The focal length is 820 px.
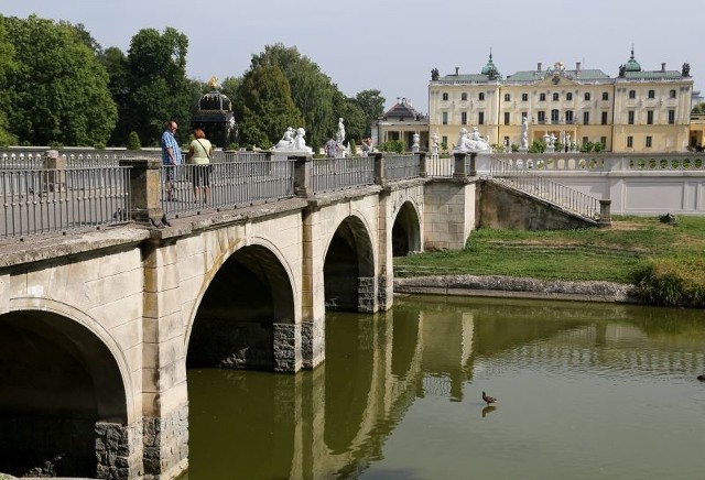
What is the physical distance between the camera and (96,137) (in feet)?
169

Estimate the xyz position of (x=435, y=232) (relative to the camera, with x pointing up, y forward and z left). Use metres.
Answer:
(0.26, 29.83, -3.04)

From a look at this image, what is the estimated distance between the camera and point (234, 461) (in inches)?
526

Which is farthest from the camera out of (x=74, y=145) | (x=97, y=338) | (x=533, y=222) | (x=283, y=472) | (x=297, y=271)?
(x=74, y=145)

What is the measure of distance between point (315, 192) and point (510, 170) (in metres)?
18.6

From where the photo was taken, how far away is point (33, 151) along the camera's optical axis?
2827cm

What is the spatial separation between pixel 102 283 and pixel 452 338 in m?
13.0

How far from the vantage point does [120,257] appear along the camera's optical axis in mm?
10812

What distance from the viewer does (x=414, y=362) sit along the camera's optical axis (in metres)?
19.8

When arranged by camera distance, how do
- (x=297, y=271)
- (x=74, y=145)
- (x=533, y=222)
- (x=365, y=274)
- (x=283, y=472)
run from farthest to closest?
1. (x=74, y=145)
2. (x=533, y=222)
3. (x=365, y=274)
4. (x=297, y=271)
5. (x=283, y=472)

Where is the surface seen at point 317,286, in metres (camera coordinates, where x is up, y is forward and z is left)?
(-1.04, 18.22, 0.77)

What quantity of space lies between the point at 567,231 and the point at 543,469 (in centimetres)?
1943

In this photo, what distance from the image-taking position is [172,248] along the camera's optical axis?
11.9 m

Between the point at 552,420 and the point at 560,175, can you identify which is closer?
the point at 552,420

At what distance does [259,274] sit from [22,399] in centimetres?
613

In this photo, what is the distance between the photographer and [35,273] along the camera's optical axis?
9211 millimetres

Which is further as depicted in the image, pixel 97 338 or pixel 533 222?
pixel 533 222

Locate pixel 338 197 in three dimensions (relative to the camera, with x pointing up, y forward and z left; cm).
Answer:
(99, 1900, 32)

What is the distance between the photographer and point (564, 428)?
14930 millimetres

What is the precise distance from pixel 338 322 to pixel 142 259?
12.3 m

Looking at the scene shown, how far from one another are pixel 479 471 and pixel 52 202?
763 cm

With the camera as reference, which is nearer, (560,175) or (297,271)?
(297,271)

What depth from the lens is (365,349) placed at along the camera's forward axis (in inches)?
811
